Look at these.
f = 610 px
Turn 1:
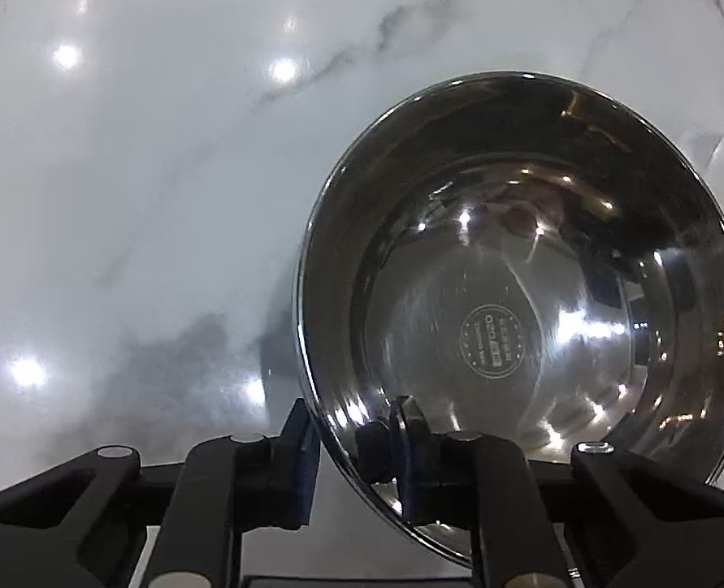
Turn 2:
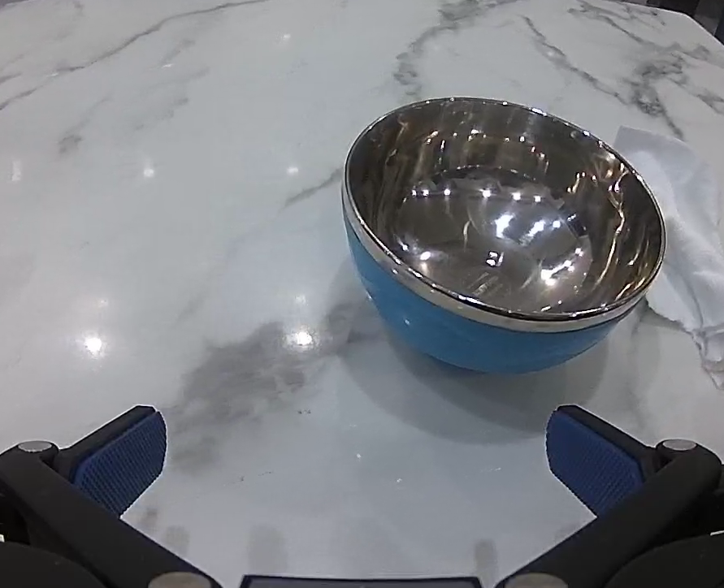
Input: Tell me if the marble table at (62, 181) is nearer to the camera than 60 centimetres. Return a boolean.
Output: True
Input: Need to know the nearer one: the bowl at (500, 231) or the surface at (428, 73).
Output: The bowl at (500, 231).
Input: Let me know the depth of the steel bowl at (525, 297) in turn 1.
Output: 17.5 centimetres.
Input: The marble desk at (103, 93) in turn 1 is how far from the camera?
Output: 19.5 centimetres.
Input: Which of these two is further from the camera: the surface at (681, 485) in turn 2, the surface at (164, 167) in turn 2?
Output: The surface at (164, 167) in turn 2.
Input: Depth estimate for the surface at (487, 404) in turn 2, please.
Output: 23.9 centimetres.
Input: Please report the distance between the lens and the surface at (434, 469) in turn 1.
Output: 10.1 centimetres.
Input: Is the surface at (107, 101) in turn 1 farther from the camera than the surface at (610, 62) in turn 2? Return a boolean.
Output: False
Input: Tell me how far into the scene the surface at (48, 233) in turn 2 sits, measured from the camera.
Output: 28.0 centimetres.
